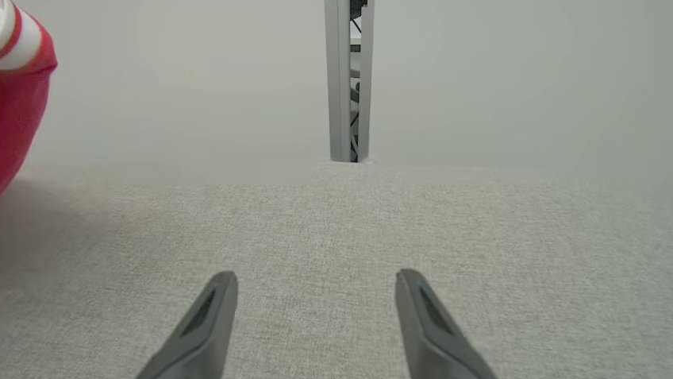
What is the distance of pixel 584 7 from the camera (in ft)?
1.822

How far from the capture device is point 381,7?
1.943 feet

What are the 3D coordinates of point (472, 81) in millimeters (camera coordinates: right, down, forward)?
(198, -156, 618)

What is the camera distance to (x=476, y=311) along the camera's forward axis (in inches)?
7.90

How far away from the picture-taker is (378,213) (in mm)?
292

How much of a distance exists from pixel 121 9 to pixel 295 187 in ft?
1.607

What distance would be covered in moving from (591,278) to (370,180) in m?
0.181

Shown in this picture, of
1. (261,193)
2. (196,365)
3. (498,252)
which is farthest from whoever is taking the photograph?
(261,193)

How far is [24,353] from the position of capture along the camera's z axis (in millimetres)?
171

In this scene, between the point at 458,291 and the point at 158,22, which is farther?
the point at 158,22

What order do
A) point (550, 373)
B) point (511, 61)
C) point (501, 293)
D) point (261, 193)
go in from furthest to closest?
point (511, 61), point (261, 193), point (501, 293), point (550, 373)

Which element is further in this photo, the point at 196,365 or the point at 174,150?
the point at 174,150

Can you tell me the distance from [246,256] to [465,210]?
165 mm

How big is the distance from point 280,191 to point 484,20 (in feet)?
1.385

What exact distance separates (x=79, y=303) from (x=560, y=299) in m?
0.264

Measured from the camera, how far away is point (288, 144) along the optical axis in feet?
2.269

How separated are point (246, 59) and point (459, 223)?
1.565 ft

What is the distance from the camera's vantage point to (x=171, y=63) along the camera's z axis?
644mm

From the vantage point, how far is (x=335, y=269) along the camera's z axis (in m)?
0.229

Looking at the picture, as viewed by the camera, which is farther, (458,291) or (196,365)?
(458,291)

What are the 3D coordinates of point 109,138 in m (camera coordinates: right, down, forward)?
(-0.419, -0.094, 0.712)

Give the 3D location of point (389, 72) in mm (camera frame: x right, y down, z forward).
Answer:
(78, -174, 632)

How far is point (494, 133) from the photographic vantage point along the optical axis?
2.120 ft
